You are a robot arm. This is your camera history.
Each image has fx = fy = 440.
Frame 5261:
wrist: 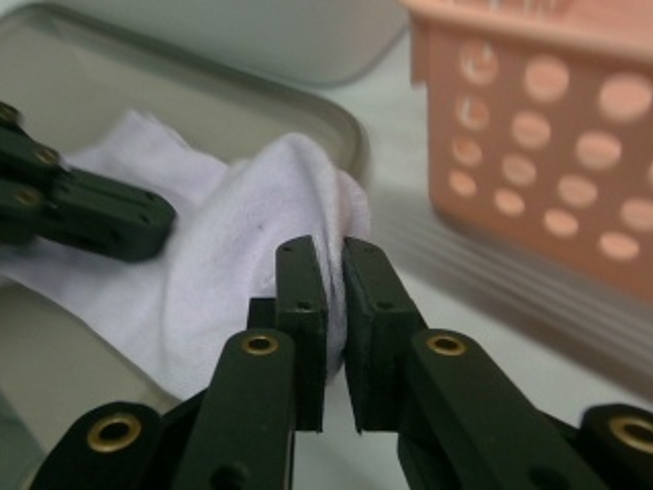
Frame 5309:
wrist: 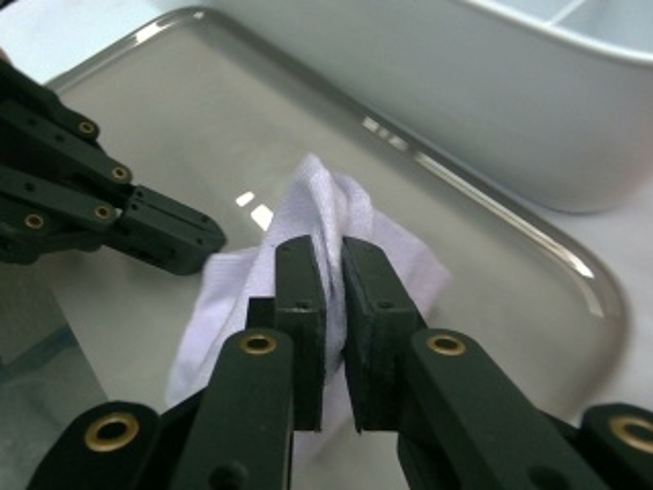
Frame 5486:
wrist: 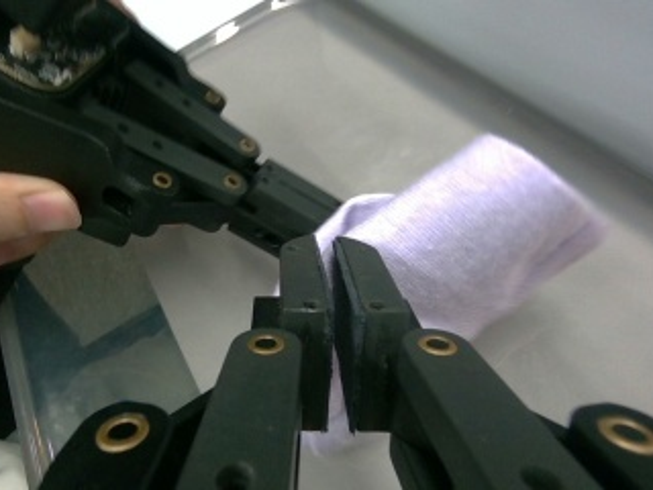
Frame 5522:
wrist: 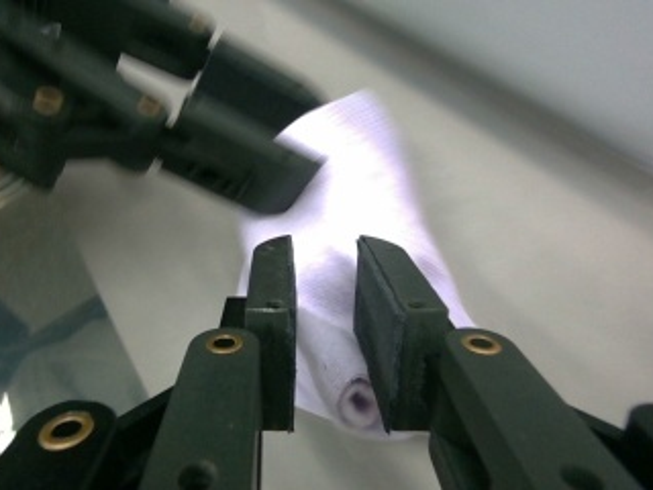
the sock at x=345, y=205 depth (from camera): 10.9 centimeters.
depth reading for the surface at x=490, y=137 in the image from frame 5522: 17.7 centimeters.
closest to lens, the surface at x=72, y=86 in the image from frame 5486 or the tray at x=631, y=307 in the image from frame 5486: The surface at x=72, y=86 in the image from frame 5486.
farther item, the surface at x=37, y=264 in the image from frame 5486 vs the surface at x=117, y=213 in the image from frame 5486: The surface at x=37, y=264 in the image from frame 5486.
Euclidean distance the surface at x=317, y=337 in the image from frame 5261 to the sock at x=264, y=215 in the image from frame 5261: 5.6 centimeters.
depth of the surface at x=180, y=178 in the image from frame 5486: 12.3 centimeters.
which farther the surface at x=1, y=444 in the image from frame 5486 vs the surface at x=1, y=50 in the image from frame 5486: The surface at x=1, y=444 in the image from frame 5486.
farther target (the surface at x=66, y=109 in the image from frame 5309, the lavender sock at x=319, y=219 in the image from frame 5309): The surface at x=66, y=109 in the image from frame 5309.
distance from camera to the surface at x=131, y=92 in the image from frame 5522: 9.7 centimeters.
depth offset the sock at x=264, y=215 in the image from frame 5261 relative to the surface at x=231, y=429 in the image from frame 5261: 7.2 centimeters.
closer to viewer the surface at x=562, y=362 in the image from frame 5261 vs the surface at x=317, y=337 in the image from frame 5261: The surface at x=317, y=337 in the image from frame 5261.
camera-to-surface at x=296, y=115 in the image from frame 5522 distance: 14.5 centimeters.
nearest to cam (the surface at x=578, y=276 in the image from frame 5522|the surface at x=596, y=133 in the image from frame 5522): The surface at x=578, y=276 in the image from frame 5522.
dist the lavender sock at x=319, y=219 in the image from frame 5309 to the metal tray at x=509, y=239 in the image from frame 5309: 11.1 centimeters.
